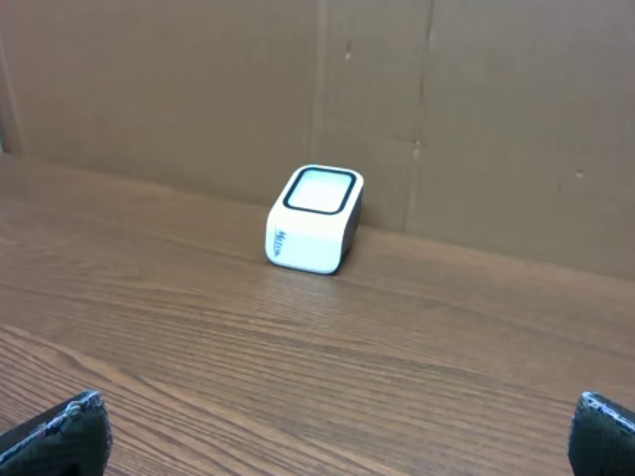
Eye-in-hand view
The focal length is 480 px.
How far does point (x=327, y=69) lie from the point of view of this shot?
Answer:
approximately 0.629 metres
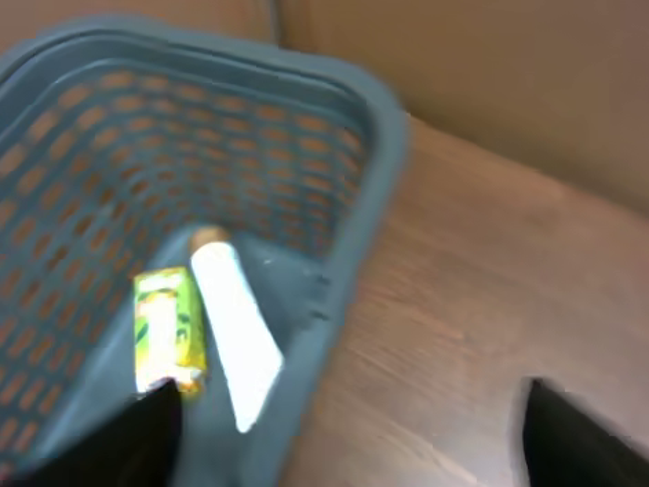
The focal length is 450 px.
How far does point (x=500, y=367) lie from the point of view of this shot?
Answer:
approximately 0.468 metres
